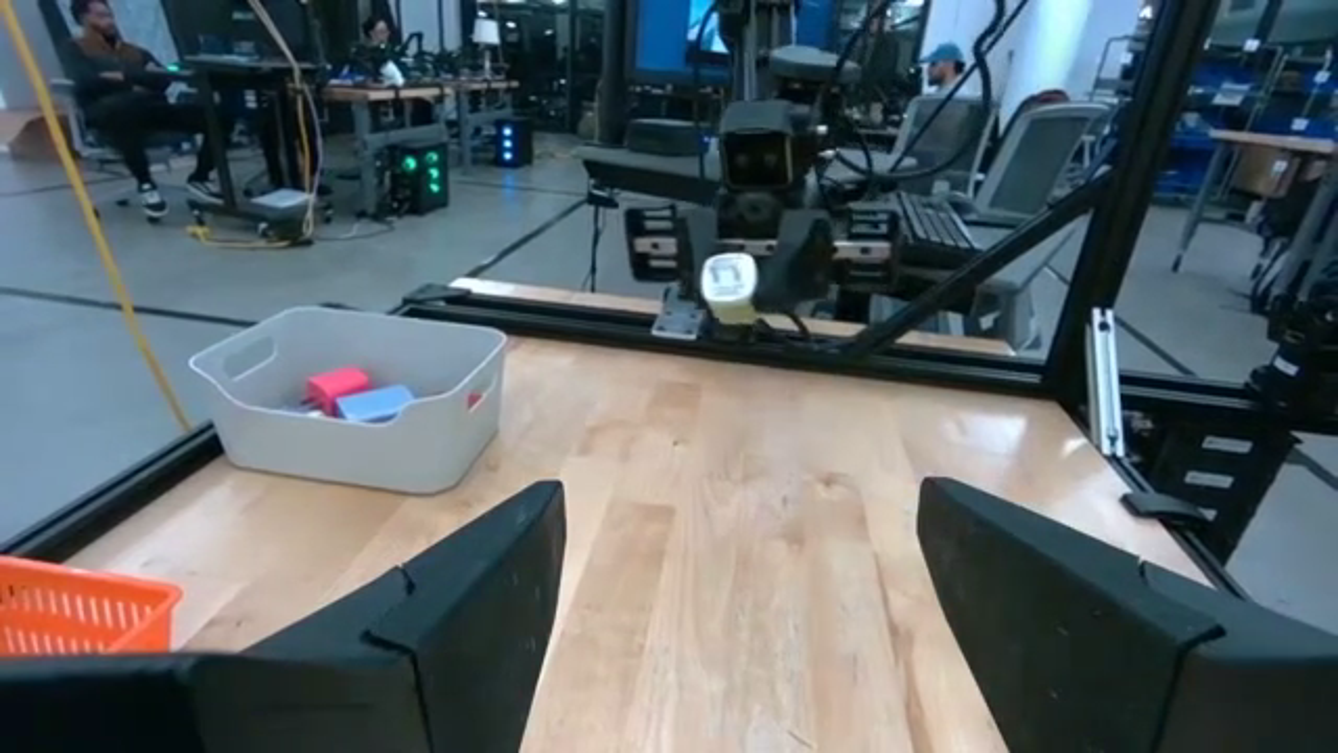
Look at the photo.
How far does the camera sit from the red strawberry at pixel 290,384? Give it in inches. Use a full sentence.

No red strawberry in view, so I can't say.

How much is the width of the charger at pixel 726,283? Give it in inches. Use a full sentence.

A gripper closing on the charger at pixel 726,283 needs an opening of about 1.2 inches.

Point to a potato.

The camera can't see the potato from here.

